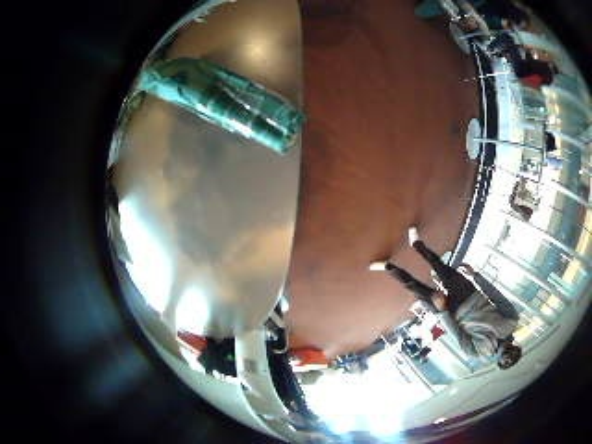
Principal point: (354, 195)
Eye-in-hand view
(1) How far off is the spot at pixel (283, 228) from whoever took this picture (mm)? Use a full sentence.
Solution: The camera is separated from the spot at pixel (283, 228) by 123 mm.
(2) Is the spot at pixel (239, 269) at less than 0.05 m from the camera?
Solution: no
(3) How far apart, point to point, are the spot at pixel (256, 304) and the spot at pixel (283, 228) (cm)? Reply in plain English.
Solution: Straight-line distance, the spot at pixel (256, 304) to the spot at pixel (283, 228): 14.1 cm.
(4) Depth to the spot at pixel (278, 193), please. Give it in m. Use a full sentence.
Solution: Measured from the camera, the spot at pixel (278, 193) is 0.112 m away.
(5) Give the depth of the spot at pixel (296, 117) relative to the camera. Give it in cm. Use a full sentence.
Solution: The camera sees the spot at pixel (296, 117) at a depth of 8.4 cm.
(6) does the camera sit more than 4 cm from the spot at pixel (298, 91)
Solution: yes
